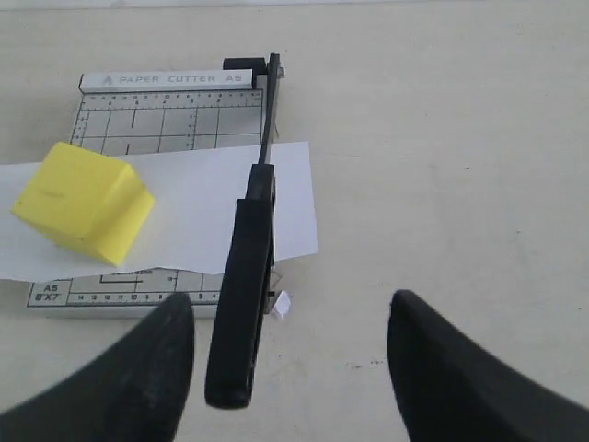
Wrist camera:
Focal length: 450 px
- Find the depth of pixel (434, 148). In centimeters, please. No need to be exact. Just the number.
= 43
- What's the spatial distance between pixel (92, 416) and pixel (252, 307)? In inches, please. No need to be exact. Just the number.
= 5
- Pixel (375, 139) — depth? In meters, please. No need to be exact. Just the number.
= 0.44
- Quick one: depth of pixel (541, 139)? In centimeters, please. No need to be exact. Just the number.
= 43
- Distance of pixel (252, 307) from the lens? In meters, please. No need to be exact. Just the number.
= 0.19
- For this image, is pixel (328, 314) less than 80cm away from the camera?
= yes
